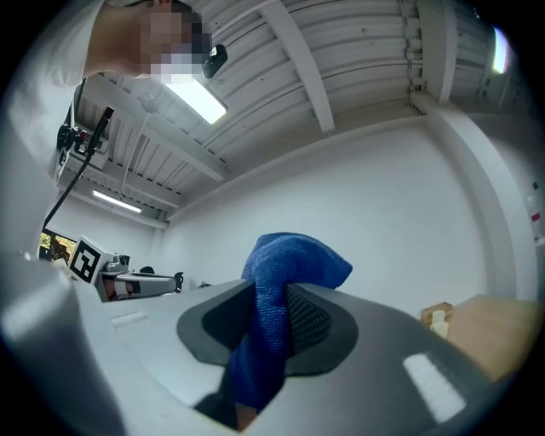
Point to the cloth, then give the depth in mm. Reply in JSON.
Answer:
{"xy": [280, 289], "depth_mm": 94}

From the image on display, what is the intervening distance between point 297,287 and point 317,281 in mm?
32

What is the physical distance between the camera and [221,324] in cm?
5.9

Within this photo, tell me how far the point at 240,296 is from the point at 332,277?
0.085m

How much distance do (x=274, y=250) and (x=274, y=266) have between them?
0.043 feet

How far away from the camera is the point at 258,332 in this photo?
81 millimetres

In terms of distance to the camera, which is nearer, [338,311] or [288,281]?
[338,311]

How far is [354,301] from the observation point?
57 mm

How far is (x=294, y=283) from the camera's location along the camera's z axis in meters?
0.095

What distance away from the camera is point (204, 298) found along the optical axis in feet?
0.203

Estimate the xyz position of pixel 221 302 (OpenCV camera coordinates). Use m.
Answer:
(-0.029, 0.048, 0.061)

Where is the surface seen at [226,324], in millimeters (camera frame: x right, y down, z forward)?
(-29, 67, 63)

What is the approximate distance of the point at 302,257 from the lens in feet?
0.345

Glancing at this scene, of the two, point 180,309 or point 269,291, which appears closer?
point 180,309

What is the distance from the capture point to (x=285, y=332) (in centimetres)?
8.0

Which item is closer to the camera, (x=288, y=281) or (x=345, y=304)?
(x=345, y=304)

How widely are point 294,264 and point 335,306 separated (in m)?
0.049

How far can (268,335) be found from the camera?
3.04 inches
